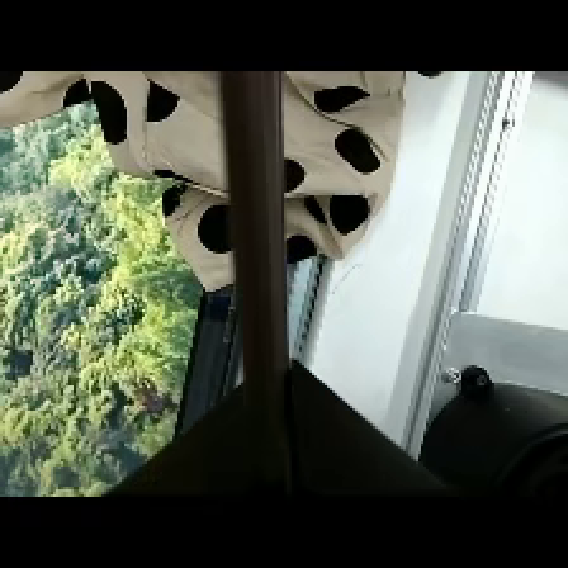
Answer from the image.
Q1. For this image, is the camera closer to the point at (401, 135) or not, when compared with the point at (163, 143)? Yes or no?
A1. No.

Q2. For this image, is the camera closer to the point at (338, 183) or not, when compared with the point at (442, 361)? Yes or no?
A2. Yes.

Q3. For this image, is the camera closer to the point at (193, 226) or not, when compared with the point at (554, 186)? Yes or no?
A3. Yes.

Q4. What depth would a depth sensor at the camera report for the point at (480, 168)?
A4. It's 14.7 inches away.

